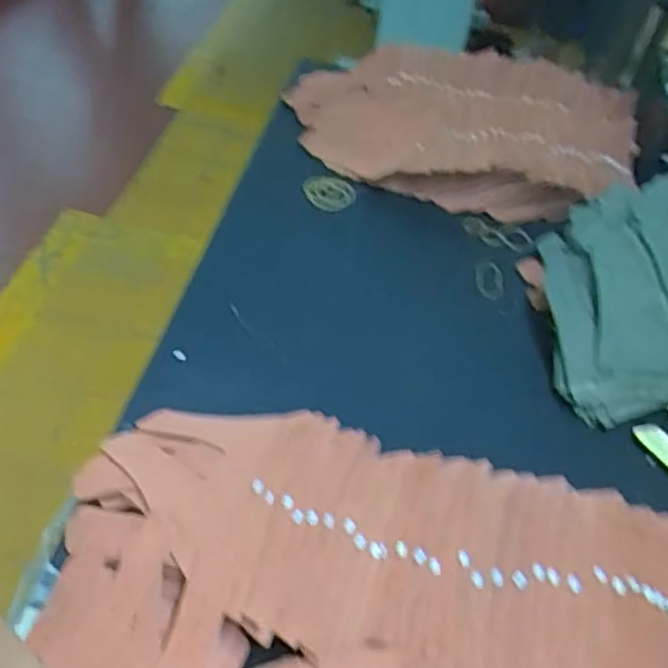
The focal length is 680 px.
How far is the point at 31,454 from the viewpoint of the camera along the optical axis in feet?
4.80

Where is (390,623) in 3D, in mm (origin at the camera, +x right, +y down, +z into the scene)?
(38, 194, 457)

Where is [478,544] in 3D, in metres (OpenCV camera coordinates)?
(0.105, 0.153, 0.495)

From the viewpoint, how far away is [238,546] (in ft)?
1.57

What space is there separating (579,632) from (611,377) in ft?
0.90

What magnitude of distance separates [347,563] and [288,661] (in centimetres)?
7.5

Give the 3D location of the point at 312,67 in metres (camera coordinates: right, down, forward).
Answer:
(-0.035, -0.424, 1.083)

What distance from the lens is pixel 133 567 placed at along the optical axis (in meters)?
0.48

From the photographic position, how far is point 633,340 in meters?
0.66

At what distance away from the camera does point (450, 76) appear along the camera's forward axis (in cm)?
96.2

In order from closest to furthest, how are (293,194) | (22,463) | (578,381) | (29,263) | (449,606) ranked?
(449,606) < (578,381) < (293,194) < (22,463) < (29,263)

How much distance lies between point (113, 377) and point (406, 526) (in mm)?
1185

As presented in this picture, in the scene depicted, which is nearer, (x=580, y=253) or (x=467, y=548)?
(x=467, y=548)

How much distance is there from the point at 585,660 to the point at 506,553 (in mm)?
83

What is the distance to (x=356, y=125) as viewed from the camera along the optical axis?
0.95m

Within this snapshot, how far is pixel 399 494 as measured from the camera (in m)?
0.52

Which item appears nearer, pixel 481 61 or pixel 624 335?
pixel 624 335

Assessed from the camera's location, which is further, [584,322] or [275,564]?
[584,322]

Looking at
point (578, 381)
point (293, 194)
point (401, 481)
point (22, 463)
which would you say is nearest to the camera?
point (401, 481)

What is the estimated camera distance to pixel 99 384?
1.53 meters

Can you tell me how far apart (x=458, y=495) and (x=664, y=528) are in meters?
0.18

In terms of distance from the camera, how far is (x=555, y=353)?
69.4 cm

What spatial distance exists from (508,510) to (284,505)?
16.7 cm
